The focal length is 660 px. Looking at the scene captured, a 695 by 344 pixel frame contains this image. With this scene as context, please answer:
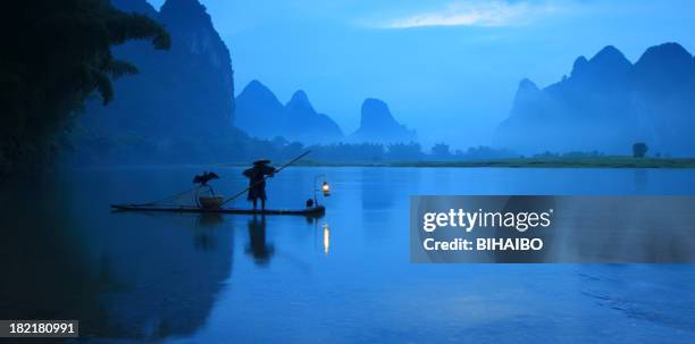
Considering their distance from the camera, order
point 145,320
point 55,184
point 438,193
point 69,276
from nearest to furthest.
1. point 145,320
2. point 69,276
3. point 438,193
4. point 55,184

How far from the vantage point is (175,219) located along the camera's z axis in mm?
19203

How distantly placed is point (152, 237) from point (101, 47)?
10836mm

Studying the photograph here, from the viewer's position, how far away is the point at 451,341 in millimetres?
6270

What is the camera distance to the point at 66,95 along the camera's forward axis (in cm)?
2712

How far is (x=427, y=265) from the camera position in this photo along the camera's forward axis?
11188mm

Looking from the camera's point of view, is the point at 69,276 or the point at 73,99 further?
the point at 73,99

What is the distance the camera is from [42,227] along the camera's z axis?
16203mm

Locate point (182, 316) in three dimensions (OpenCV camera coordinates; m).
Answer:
(-1.82, 1.59, 7.24)

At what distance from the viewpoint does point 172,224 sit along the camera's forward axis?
1791cm

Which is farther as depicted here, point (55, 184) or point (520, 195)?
point (55, 184)

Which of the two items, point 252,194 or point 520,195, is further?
point 520,195

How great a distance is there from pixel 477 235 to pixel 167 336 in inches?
422

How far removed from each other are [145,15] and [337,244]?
1798 centimetres

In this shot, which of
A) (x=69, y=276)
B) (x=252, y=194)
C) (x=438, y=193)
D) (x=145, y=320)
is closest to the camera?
(x=145, y=320)

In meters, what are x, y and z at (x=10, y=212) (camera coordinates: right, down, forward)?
(-10.22, 1.24, 19.91)

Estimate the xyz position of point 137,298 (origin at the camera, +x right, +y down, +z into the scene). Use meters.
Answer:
(-2.62, 1.58, 8.20)

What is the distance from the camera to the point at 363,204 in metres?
26.5

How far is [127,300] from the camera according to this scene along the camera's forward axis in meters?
8.05

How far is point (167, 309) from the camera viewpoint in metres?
7.56

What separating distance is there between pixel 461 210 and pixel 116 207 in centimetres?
1186

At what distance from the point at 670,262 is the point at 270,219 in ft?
36.5

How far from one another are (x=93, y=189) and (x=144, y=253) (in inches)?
1035
